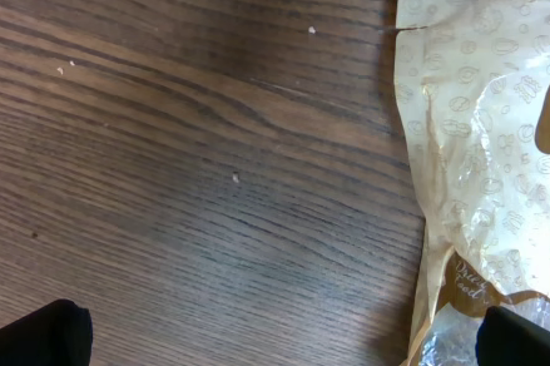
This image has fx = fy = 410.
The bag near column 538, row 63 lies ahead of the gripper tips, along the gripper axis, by 4.4 cm.
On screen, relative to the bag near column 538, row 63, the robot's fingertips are lower.
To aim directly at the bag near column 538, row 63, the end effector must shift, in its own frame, up.
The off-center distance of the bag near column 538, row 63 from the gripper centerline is 7.2 cm to the right.
